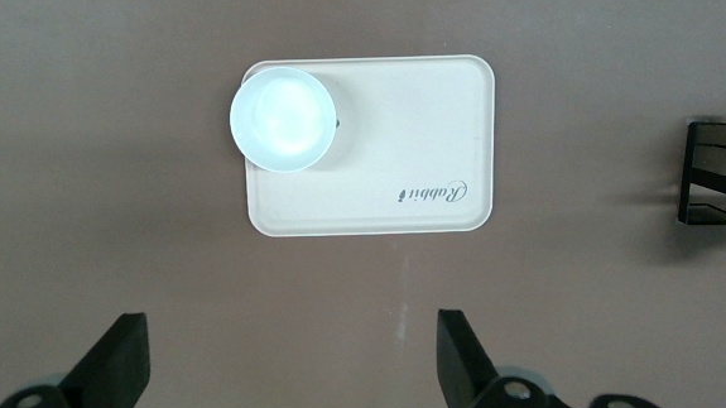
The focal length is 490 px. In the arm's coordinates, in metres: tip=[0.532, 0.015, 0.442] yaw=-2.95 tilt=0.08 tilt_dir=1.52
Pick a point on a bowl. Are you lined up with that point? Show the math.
Bowl: at (282, 119)
Going straight down, the gripper lands at: (323, 132)
Gap right in the picture ≈ -0.049 m
Gap up in the picture ≈ 0.014 m
Picture right, in the arm's axes = (cos(yaw), sin(yaw)) = (cos(-2.95), sin(-2.95)) = (-0.982, -0.190)
Picture up, in the arm's axes = (-sin(yaw), cos(yaw)) = (0.190, -0.982)
Move = gap right · picture right + gap up · picture up = -0.049 · (-0.982, -0.190) + 0.014 · (0.190, -0.982) = (0.051, -0.004) m
Goal = tip + move = (0.532, 0.015) + (0.051, -0.004) = (0.583, 0.011) m
Length of the move = √(0.051² + (-0.004)²) = 0.051 m
Lined up (within 0.02 m)? 0.051 ≥ 0.02, so no
